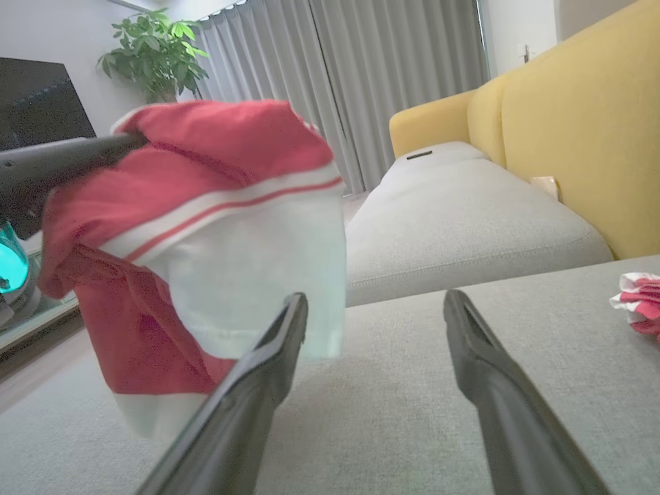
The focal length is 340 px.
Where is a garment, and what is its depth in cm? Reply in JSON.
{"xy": [192, 232], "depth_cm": 17.3}
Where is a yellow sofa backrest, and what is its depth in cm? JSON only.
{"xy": [653, 112], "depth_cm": 44.2}
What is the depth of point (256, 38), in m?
3.345
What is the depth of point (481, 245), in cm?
60.1
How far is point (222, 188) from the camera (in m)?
0.192
